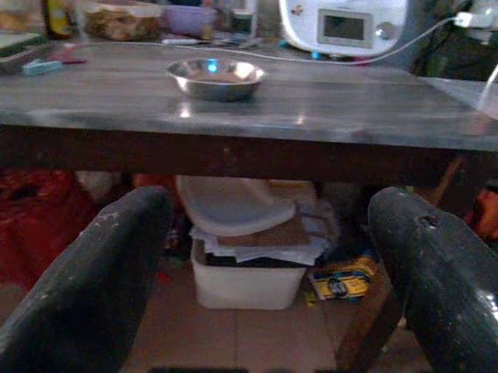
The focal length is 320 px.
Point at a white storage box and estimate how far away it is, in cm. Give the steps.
Location: (245, 280)
Edge pixels: (193, 271), (294, 298)
Size in the image = √((294 − 193)² + (298 − 271)²) = 105 px
Actual size ≈ 29.5 cm
Depth = focal length × actual size ÷ size in the image = 320 × 29.5 ÷ 105 = 89.9 cm
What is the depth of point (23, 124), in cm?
33.0
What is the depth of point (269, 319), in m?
0.899
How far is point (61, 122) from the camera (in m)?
0.331
